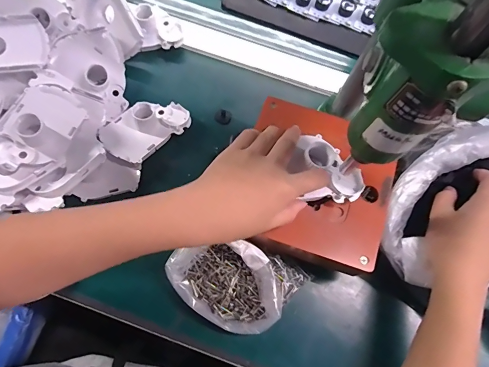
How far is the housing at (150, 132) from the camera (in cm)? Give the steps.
Edge pixels: (109, 153), (178, 104)
Physical span ≈ 10.2 cm
Apparent span = √((178 − 109)² + (153 − 104)²) = 85 px
Focal length ≈ 350 px
Distance from the camera = focal length × physical span / apparent span = 350 × 10.2 / 85 = 42.0 cm
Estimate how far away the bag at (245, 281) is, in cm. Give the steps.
Edge pixels: (171, 253), (281, 315)
Physical span ≈ 13.1 cm
Apparent span = √((281 − 171)² + (315 − 253)²) = 126 px
Distance from the camera = focal length × physical span / apparent span = 350 × 13.1 / 126 = 36.4 cm
